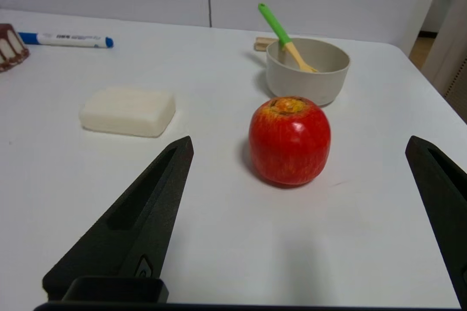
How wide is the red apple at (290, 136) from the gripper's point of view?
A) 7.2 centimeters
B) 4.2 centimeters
A

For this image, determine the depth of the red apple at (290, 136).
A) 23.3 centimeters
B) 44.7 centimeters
A

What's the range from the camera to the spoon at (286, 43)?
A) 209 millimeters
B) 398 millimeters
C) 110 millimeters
B

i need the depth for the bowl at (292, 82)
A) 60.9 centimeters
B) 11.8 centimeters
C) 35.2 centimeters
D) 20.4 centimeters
C

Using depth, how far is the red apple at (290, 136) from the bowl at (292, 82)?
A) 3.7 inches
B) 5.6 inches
B

